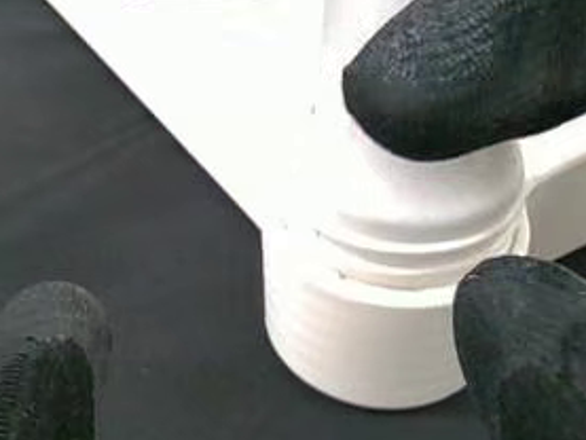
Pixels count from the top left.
* **the surface at (x=568, y=51) range from camera:** 0.096 metres
* **lens-to-surface at (x=172, y=360) distance:** 0.195 metres
* **the surface at (x=362, y=62) depth:** 0.096 metres
* **farther one between the surface at (x=474, y=360) and the surface at (x=140, y=132):** the surface at (x=140, y=132)
* **the surface at (x=229, y=284) depth estimate:** 0.216 metres
* **depth of the surface at (x=312, y=199):** 0.166 metres
